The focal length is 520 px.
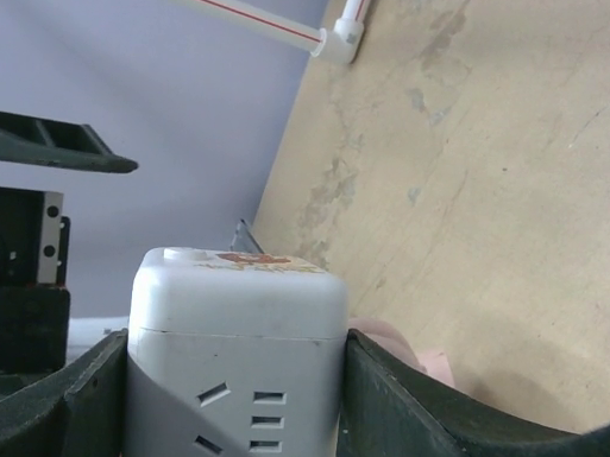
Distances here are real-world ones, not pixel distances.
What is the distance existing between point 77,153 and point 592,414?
0.978 feet

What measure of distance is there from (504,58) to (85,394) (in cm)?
40.9

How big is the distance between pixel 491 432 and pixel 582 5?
1.226 ft

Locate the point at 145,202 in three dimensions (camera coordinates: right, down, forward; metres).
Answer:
(-0.238, -0.039, 0.749)

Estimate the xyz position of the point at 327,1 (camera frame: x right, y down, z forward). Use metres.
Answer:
(0.030, -0.319, 0.733)

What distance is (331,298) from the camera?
0.129m

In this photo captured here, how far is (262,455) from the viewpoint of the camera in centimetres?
12.6

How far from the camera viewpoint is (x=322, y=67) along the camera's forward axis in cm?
68.8

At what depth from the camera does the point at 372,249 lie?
510 millimetres

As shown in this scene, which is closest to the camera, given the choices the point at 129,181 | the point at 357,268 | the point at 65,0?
the point at 357,268

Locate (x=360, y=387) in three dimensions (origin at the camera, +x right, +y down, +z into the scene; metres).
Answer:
(0.011, 0.033, 0.107)

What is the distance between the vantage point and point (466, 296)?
396 millimetres

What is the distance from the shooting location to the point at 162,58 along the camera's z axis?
687mm

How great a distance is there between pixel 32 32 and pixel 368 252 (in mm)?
503

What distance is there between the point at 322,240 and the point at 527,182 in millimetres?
267

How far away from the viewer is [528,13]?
39.8 cm

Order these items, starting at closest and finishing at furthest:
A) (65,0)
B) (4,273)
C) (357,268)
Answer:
(4,273) < (357,268) < (65,0)

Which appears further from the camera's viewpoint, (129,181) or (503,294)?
(129,181)

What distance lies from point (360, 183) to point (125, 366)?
1.501ft

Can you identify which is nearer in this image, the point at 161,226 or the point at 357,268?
the point at 357,268

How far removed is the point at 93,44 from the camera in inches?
25.63

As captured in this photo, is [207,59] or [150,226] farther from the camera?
[150,226]

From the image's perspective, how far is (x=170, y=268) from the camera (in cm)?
12.6
